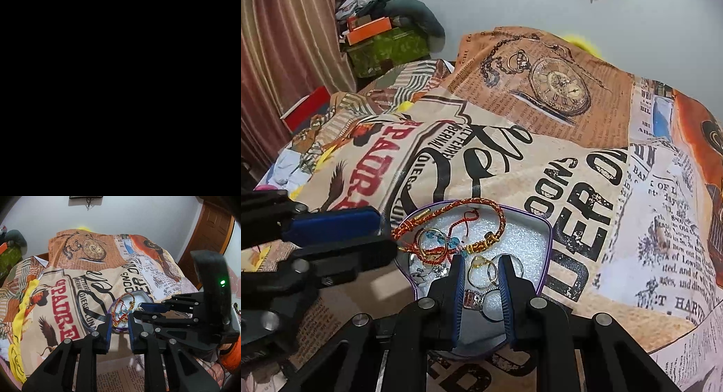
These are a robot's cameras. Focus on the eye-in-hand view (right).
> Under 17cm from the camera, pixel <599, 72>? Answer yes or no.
no
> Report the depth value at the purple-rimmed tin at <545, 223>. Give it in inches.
The purple-rimmed tin at <545, 223> sits about 4.9in away.
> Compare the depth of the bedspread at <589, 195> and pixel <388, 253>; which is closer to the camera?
That's pixel <388, 253>.
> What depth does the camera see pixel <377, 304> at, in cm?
Close to 13.1cm.
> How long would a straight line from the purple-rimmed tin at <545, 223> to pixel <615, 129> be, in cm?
Best guess: 32.7cm.
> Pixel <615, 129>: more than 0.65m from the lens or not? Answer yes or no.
no
